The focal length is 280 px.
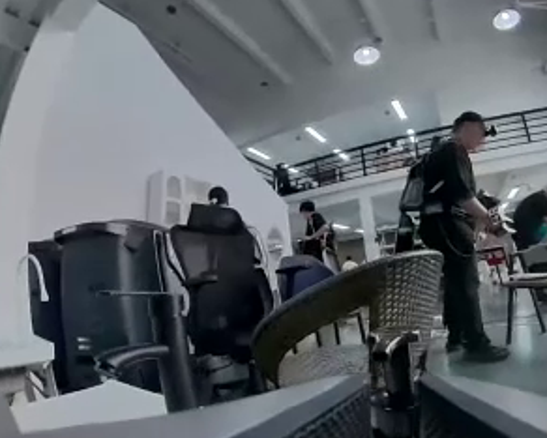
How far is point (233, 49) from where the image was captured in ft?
20.323

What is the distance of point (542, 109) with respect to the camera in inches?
143.97

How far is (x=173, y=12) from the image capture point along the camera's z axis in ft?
16.568

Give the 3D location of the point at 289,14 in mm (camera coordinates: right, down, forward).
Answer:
(24, -4288, 5471)

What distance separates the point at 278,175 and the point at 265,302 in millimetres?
6128

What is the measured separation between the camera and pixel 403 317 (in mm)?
509

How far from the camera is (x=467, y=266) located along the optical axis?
1.391m

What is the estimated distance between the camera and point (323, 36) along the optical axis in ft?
19.408

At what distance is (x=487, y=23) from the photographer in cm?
395.3

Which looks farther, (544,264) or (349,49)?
(349,49)

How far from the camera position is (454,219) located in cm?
140.6

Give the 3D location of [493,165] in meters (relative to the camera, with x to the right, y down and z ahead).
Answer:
(3.982, -1.102, 4.138)

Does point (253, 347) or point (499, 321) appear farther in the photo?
point (499, 321)

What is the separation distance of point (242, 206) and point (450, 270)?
3.226 meters

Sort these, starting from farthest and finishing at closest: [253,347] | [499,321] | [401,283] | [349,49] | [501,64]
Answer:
[349,49] > [501,64] > [499,321] > [253,347] > [401,283]

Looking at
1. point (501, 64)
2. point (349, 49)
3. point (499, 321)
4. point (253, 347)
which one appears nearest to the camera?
point (253, 347)

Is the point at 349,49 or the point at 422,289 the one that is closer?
the point at 422,289

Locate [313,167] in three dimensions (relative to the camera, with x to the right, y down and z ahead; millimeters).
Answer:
(981, -1323, 7276)

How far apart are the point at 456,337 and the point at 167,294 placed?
1.828 meters

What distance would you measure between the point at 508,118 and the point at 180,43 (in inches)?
276.49

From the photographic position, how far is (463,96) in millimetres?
4760

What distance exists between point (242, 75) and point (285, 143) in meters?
1.997

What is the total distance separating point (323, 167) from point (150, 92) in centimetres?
460.9
